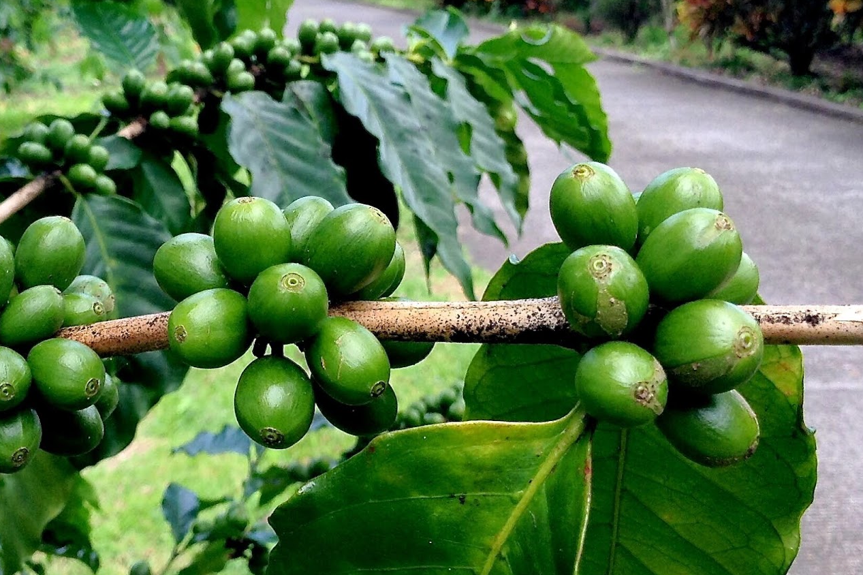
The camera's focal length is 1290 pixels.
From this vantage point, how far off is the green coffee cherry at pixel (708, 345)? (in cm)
18.1

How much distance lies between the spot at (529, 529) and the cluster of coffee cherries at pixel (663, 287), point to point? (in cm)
4.1

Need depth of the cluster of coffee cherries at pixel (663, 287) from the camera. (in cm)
19.3

